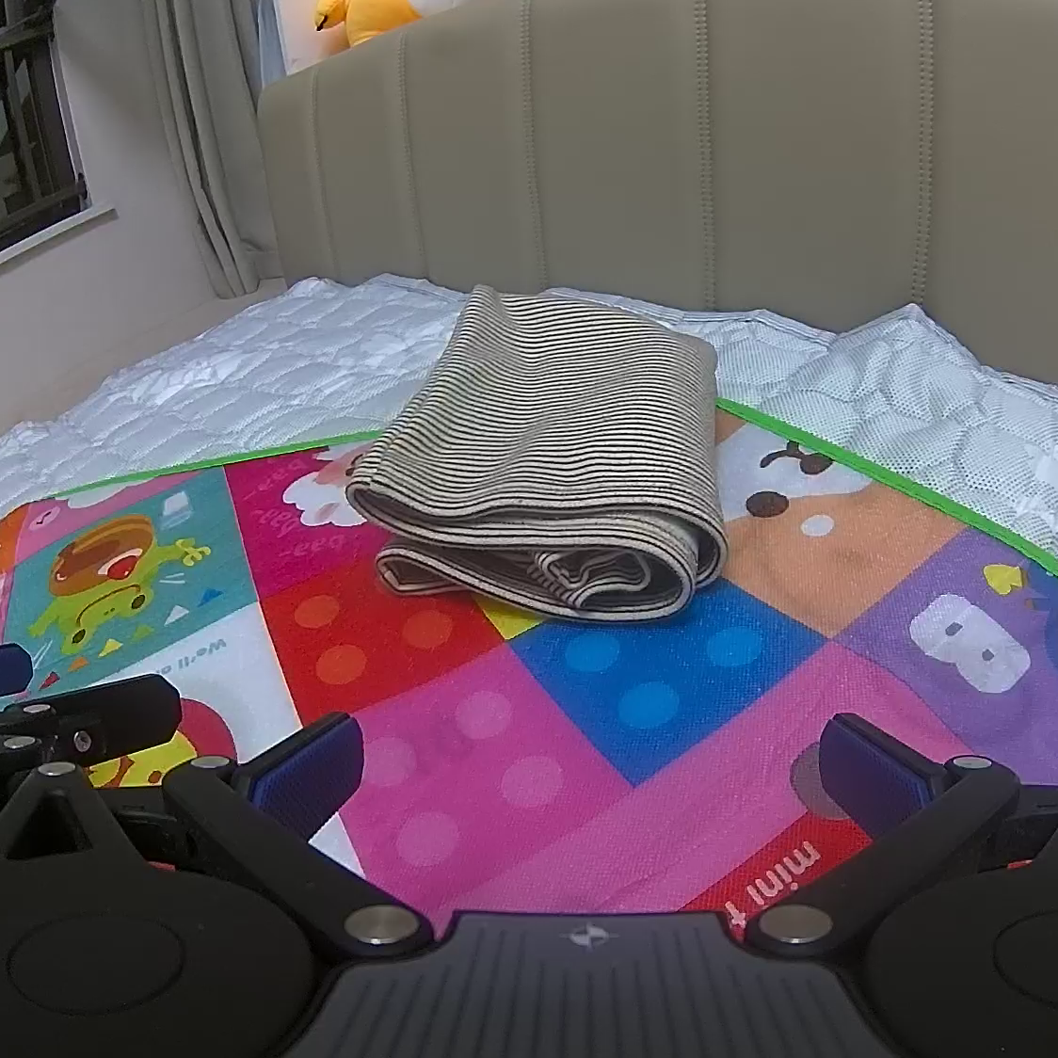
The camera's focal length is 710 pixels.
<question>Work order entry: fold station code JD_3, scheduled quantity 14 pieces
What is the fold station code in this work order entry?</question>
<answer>The fold station code is JD_3.</answer>
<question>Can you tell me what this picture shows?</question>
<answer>A two-fingered gripper faces a folded striped cloth lying on a colourful cartoon mat, on a bed with a white quilted cover and a padded headboard.</answer>
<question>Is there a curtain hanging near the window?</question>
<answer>Yes, a grey one.</answer>
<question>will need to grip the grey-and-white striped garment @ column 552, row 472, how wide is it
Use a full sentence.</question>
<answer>Width-wise, the grey-and-white striped garment @ column 552, row 472 comes in at 15.1 cm.</answer>
